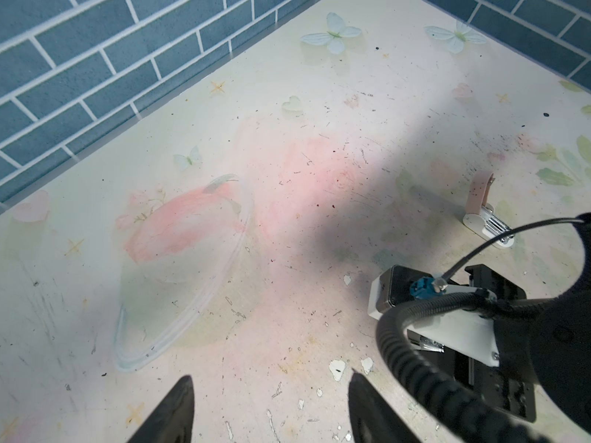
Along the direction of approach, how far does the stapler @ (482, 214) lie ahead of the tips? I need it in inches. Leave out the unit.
9.4
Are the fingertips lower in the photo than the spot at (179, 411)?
no
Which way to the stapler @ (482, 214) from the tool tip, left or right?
right
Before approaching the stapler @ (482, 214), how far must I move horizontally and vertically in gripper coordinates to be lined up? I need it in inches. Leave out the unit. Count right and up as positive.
11.1, -1.2
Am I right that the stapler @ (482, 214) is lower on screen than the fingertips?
no
